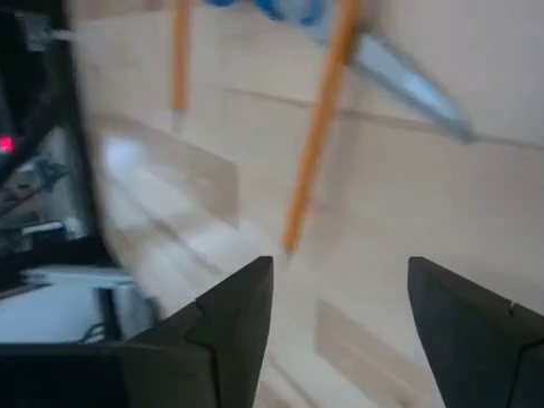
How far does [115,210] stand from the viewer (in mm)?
508

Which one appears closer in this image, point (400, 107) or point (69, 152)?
point (400, 107)

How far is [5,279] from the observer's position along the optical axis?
53.9cm

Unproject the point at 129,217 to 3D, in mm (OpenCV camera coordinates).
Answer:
(-169, 16, 458)

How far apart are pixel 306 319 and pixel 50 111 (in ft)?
1.560

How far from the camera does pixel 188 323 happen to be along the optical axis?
0.066 m

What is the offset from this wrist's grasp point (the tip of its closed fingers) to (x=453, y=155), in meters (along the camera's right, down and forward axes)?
(0.039, -0.035, 0.007)

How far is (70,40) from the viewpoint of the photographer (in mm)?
490

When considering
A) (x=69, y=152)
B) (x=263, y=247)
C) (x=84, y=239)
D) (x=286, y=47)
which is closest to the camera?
(x=286, y=47)

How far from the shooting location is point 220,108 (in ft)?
0.752

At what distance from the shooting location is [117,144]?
43.3 centimetres

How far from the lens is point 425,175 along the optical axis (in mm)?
125

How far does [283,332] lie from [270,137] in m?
0.119

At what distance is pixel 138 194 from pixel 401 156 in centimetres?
33.4

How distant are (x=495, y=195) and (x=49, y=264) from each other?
2.000 feet

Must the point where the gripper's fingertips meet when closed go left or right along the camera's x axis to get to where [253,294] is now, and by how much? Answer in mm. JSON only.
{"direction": "left", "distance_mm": 25}

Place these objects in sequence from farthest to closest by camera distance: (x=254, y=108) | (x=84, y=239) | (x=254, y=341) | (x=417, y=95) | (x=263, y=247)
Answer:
(x=84, y=239)
(x=263, y=247)
(x=254, y=108)
(x=417, y=95)
(x=254, y=341)

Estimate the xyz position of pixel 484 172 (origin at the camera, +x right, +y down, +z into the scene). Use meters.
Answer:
(0.066, -0.010, 0.108)

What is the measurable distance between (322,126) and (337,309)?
91 millimetres

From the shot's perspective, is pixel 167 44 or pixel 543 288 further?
pixel 167 44

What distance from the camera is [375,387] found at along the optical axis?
0.170m

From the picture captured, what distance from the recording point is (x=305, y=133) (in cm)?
17.1

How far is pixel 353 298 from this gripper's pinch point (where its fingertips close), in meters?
0.069

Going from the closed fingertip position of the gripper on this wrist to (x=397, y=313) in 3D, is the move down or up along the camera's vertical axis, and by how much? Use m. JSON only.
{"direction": "down", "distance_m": 0.027}

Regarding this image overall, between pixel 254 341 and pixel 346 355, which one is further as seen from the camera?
pixel 346 355

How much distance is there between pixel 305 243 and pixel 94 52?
36.7 cm

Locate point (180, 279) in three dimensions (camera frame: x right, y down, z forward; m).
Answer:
(-0.086, 0.072, 0.360)
